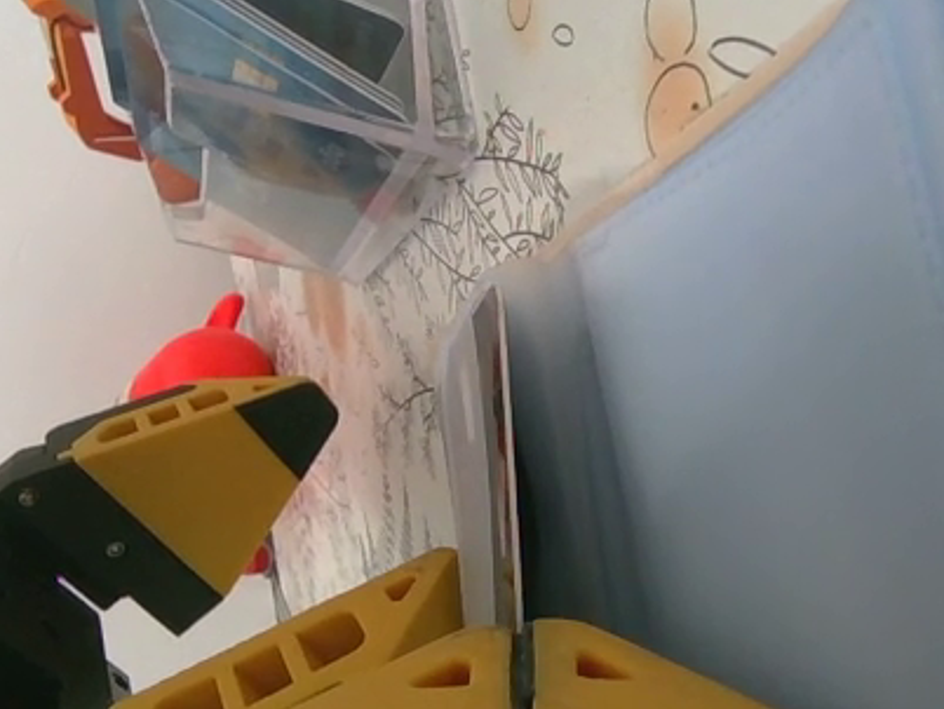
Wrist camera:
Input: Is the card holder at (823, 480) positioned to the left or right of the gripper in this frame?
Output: right
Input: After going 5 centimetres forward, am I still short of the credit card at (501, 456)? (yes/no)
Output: no
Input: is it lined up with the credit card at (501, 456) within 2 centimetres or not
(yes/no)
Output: yes
